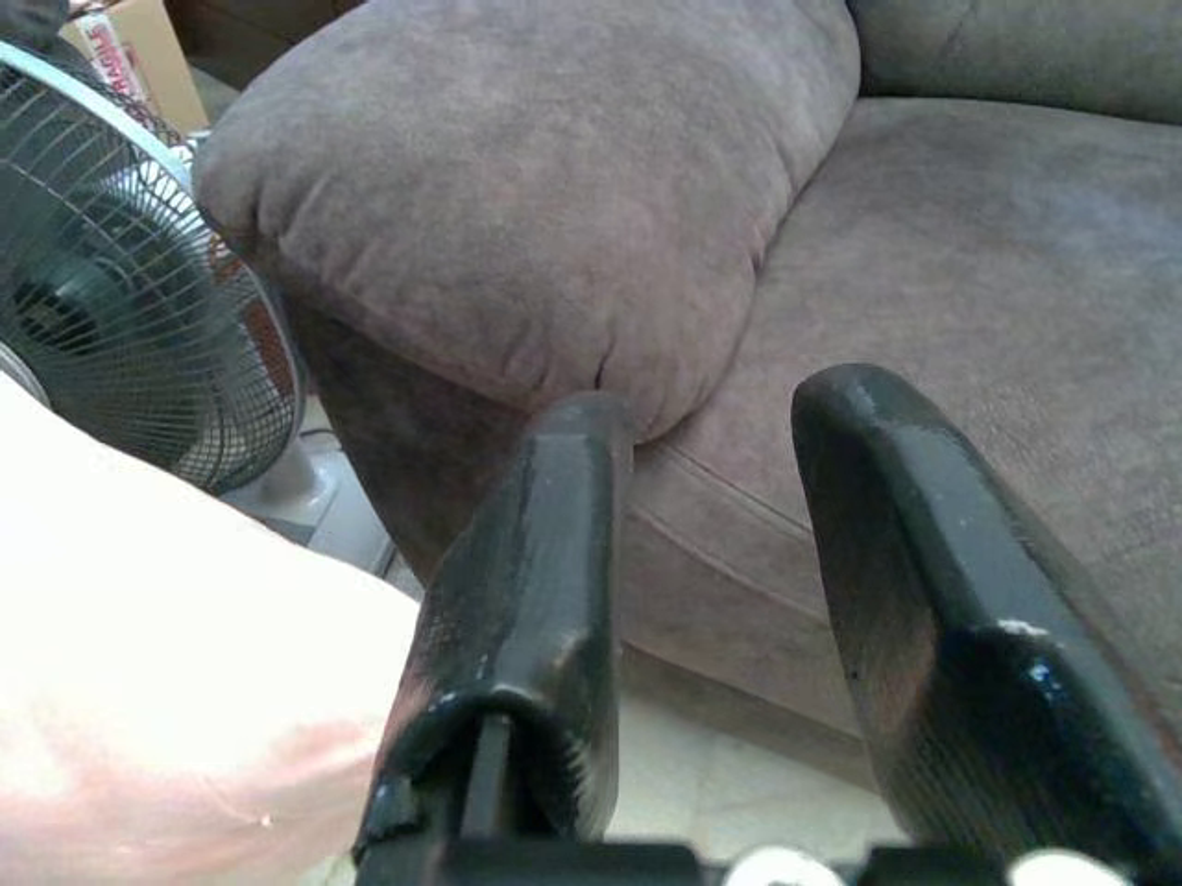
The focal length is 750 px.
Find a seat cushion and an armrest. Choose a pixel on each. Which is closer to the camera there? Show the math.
Seat cushion: at (979, 248), depth: about 43.7 cm
Armrest: at (536, 194), depth: about 30.7 cm
Depths: 30.7 < 43.7
Answer: armrest
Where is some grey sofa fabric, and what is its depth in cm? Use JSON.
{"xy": [1101, 56], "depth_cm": 59.4}
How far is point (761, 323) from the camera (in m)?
0.410
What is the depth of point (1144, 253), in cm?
42.5
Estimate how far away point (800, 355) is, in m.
0.393
